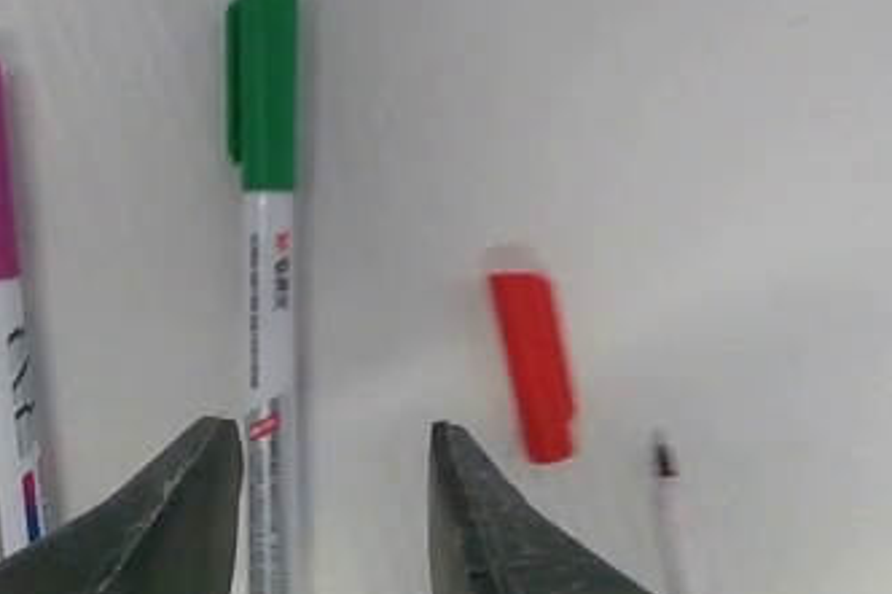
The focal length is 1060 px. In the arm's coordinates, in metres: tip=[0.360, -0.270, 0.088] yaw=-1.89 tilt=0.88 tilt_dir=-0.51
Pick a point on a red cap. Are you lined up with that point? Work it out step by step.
Red cap: at (525, 299)
Going straight down, the gripper lands at: (314, 405)
Error right in the image ≈ 0.043 m
Error up in the image ≈ 0.022 m
Image right, in the arm's axes = (cos(yaw), sin(yaw)) = (cos(-1.89), sin(-1.89)) = (-0.314, -0.949)
Image up, in the arm's axes = (-sin(yaw), cos(yaw)) = (0.949, -0.314)
Move = error right × image right + error up × image up = 0.043 × (-0.314, -0.949) + 0.022 × (0.949, -0.314) = (0.007, -0.048) m
Goal = tip + move = (0.360, -0.270) + (0.007, -0.048) = (0.367, -0.318) m
Length of the move = √(0.007² + (-0.048)²) = 0.049 m
Lined up (within 0.02 m)? 0.049 ≥ 0.02, so no
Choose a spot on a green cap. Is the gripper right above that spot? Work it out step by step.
Green cap: at (261, 17)
Going straight down, the gripper lands at: (314, 405)
Error right in the image ≈ -0.011 m
Error up in the image ≈ 0.078 m
Image right, in the arm's axes = (cos(yaw), sin(yaw)) = (cos(-1.89), sin(-1.89)) = (-0.314, -0.949)
Image up, in the arm's axes = (-sin(yaw), cos(yaw)) = (0.949, -0.314)
Move = error right × image right + error up × image up = -0.011 × (-0.314, -0.949) + 0.078 × (0.949, -0.314) = (0.077, -0.014) m
Goal = tip + move = (0.360, -0.270) + (0.077, -0.014) = (0.437, -0.284) m
Length of the move = √(0.077² + (-0.014)²) = 0.078 m
Lined up (within 0.02 m)? 0.078 ≥ 0.02, so no
